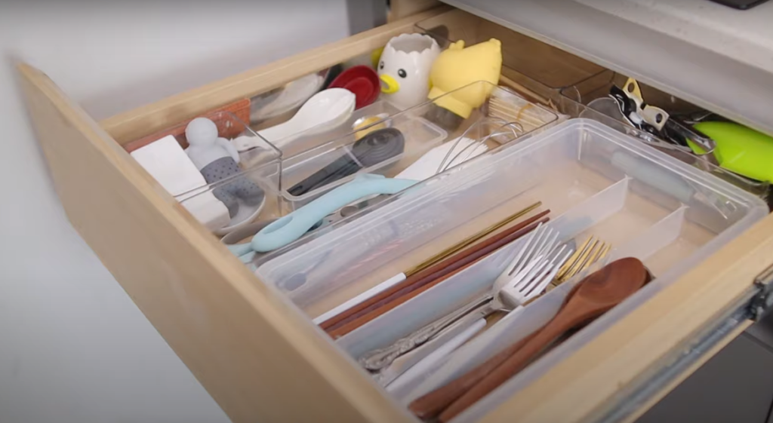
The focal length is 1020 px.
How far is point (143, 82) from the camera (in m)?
0.915
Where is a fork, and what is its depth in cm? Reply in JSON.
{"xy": [498, 298], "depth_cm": 72.2}
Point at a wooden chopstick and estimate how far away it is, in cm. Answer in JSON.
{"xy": [411, 282], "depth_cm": 71.8}
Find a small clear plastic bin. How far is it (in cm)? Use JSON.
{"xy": [493, 192], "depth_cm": 81.3}
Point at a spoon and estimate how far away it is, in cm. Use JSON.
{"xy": [308, 119], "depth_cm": 89.5}
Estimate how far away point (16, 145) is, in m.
0.865
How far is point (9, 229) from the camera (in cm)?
89.6
